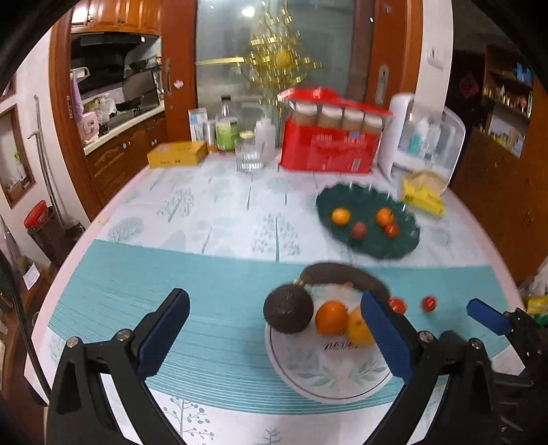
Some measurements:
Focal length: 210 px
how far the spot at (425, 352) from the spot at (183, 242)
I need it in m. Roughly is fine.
0.38
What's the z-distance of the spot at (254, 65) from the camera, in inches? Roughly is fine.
21
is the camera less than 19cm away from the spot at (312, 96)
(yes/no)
no
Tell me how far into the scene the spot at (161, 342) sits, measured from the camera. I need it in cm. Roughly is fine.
7
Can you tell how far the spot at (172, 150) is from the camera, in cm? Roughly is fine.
57
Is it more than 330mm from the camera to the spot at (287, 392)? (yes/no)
no
